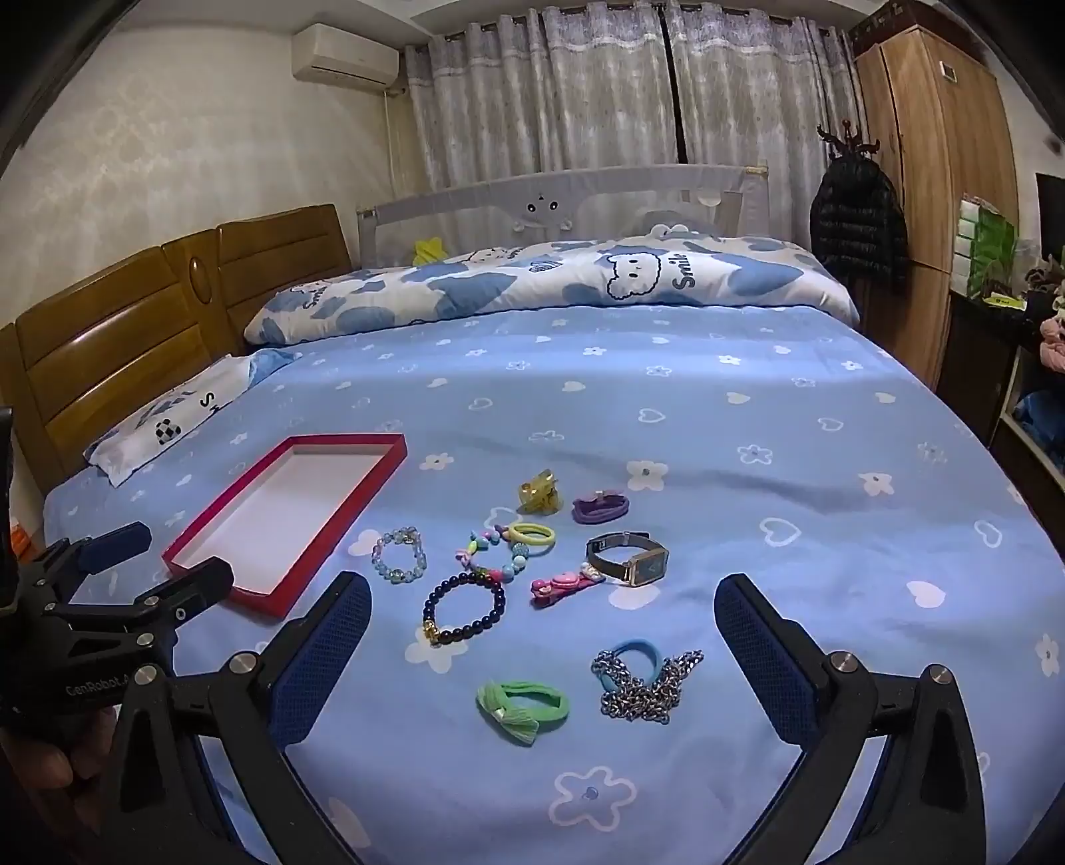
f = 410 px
which of the tray and the watch at pixel x=645, y=565 does the camera see from farther away Answer: The tray
How wide should I open the fingers to get around the watch at pixel x=645, y=565? (Unit: inches) Answer: ~2.5 inches
depth from camera for the yellow charm at pixel x=538, y=494
(Unit: inches) Answer: ~15.0 inches
